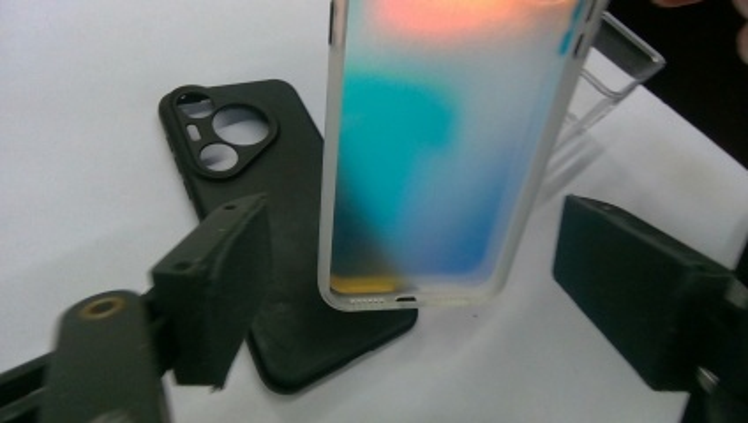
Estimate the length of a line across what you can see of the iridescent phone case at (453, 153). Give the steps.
Physical size: about 7.2 cm
Edges: (326, 148), (546, 158)
Size in pixels = sqrt((546 - 326)^2 + (158 - 148)^2) = 220 px
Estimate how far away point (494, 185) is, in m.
0.129
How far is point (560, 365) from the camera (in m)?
0.202
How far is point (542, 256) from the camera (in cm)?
23.8
